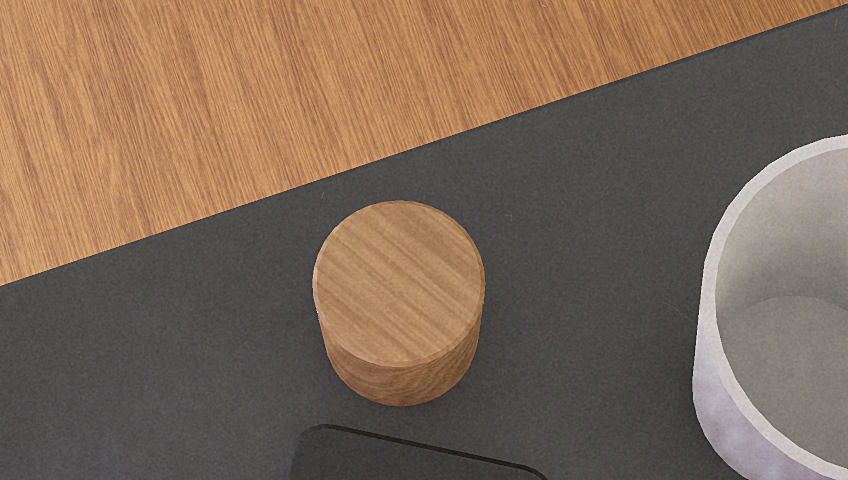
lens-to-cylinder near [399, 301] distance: 40 centimetres
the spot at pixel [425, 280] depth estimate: 40 centimetres
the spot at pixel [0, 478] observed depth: 44 centimetres
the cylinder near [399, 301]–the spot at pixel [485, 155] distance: 8 centimetres
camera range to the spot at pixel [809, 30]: 48 centimetres
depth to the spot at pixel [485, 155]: 47 centimetres
